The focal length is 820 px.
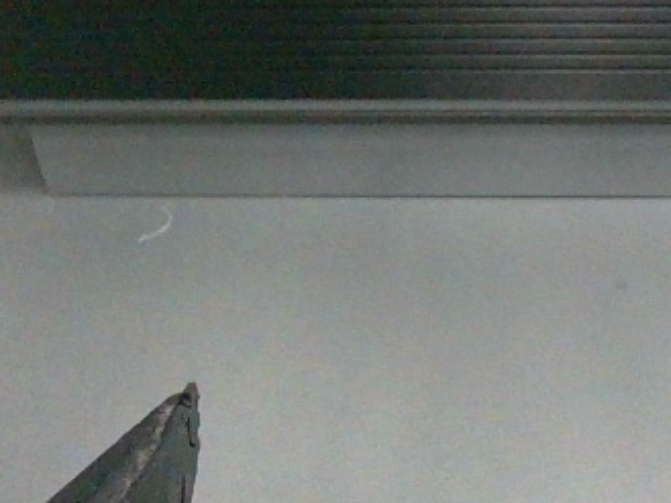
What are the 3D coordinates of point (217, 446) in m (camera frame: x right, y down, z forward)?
(-0.121, 0.206, 0.892)

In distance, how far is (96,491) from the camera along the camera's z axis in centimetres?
8.5

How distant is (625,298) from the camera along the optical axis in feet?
3.410

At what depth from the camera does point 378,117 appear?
3.847 ft

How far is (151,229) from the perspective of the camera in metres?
1.295

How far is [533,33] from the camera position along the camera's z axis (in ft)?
3.502

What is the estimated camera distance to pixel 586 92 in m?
1.096

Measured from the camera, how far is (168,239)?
1267mm

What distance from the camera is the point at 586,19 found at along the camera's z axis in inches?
41.13

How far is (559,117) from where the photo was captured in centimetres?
112.3
